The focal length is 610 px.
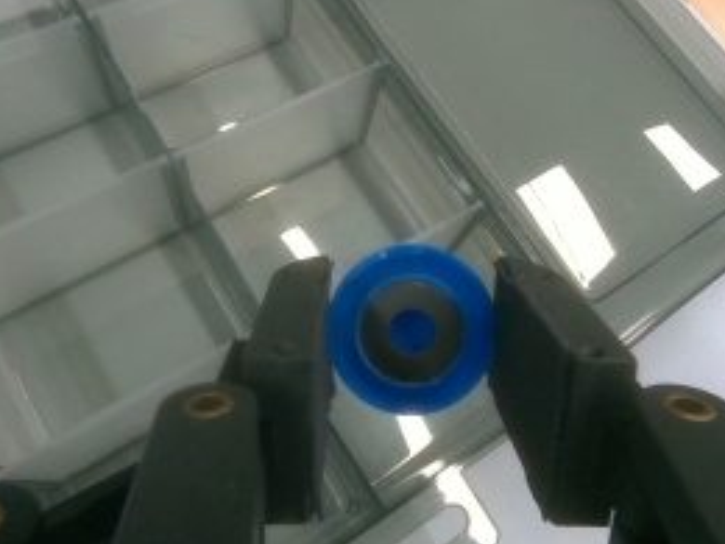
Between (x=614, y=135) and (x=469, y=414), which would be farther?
(x=614, y=135)

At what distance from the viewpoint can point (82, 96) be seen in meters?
0.177

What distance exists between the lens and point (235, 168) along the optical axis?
0.166 meters

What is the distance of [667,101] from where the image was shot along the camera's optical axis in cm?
22.5

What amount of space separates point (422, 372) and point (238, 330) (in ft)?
0.308

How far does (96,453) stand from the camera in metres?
0.148

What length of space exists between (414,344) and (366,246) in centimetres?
10.0

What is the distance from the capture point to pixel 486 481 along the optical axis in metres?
0.172

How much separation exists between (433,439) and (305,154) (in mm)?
91

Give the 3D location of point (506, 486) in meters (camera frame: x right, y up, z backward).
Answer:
(0.041, -0.061, -0.172)

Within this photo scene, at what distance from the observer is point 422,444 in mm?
171

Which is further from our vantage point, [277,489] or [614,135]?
[614,135]

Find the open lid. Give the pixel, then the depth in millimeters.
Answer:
(559, 99), 218 millimeters

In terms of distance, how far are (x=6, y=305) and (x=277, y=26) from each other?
0.392ft

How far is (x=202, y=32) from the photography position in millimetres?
183

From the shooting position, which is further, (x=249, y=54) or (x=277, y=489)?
(x=249, y=54)

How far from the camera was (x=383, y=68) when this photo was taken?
0.162 meters

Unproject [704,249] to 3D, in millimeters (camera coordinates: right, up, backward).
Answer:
(114, 7, -202)
